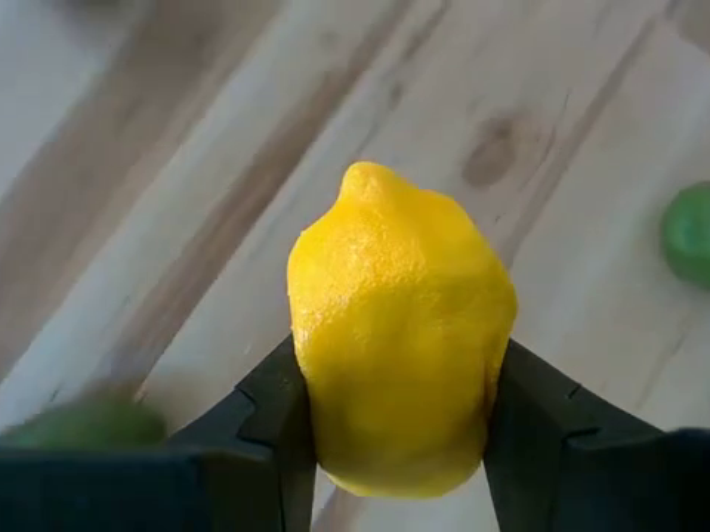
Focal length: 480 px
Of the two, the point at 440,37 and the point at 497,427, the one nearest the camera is the point at 497,427.
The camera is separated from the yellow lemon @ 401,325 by three inches.
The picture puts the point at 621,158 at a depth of eight inches.
